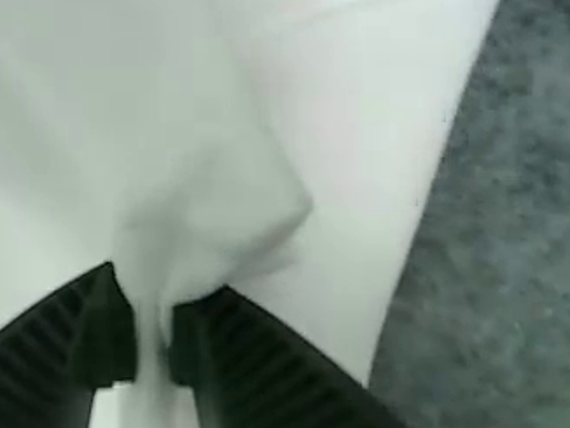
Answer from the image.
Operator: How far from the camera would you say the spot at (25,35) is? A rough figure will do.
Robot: 14 centimeters
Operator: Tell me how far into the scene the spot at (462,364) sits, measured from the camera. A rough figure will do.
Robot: 16 centimeters
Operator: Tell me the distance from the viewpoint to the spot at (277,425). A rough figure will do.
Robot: 10 centimeters
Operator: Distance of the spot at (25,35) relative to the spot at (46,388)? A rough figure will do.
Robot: 7 centimeters
